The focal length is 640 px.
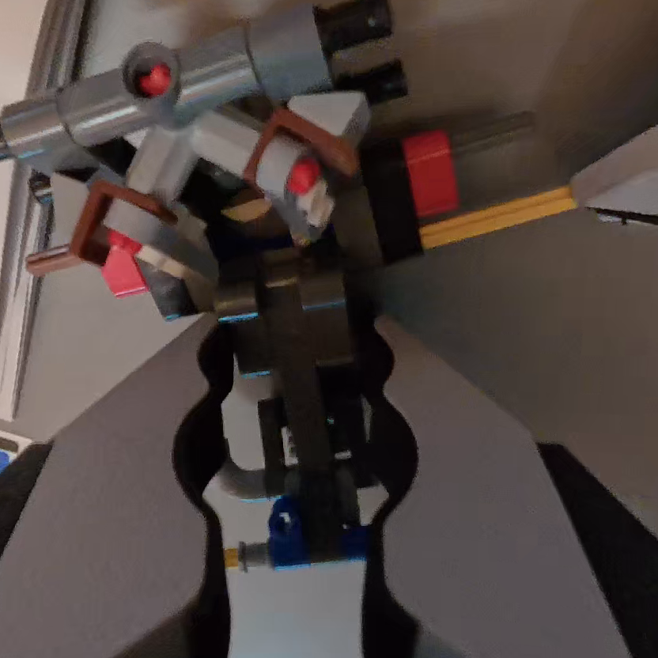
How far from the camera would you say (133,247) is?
0.333 feet

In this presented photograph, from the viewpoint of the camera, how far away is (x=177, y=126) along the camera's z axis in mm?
97

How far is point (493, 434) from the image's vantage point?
9.8 cm

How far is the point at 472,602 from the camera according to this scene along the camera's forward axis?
0.231 ft

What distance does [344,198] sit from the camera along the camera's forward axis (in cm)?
12.3

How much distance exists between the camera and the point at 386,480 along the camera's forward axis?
0.107 metres

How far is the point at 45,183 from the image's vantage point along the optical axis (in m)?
0.123

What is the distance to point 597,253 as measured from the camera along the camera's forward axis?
147 mm

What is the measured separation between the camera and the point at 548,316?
6.12 inches
